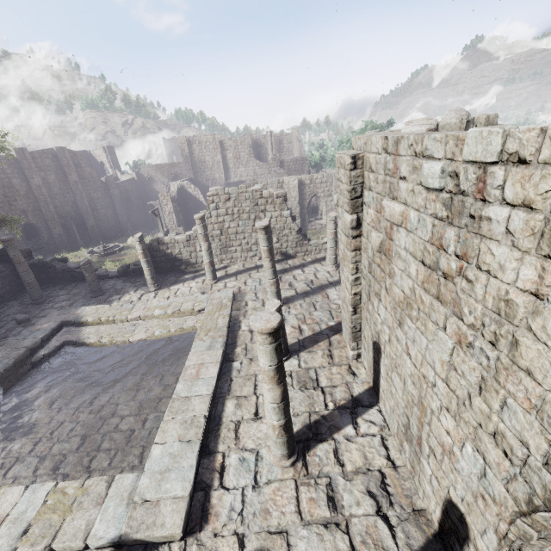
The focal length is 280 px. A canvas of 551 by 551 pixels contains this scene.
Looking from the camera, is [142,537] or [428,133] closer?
[428,133]

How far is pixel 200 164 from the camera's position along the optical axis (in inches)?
1773

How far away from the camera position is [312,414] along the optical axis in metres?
7.75

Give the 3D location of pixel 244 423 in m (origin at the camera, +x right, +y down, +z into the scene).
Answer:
(-0.85, 4.10, 7.66)

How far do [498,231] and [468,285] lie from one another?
848mm

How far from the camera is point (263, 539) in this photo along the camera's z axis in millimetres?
5348

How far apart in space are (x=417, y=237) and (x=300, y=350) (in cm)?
648

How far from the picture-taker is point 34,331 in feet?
41.5

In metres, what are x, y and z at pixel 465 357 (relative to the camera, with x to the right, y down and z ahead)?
(2.70, 1.17, 3.92)

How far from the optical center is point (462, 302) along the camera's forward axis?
3850 mm

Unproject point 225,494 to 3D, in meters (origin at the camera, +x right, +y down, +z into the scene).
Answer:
(-1.10, 4.85, 6.10)

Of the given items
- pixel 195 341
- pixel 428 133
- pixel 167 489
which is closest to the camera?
pixel 428 133

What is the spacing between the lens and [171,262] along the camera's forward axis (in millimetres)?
18219

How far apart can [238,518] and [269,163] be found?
46339 mm

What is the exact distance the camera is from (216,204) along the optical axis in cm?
1684

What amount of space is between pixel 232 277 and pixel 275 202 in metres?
5.30

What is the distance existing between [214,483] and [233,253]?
13480mm

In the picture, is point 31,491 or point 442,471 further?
point 31,491

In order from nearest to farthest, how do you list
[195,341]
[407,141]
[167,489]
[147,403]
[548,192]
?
[548,192] < [407,141] < [167,489] < [147,403] < [195,341]

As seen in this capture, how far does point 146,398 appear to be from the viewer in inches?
359

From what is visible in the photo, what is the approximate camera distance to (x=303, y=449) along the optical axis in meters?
6.88

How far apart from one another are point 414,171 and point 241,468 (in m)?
7.37

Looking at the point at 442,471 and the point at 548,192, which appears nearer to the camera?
the point at 548,192
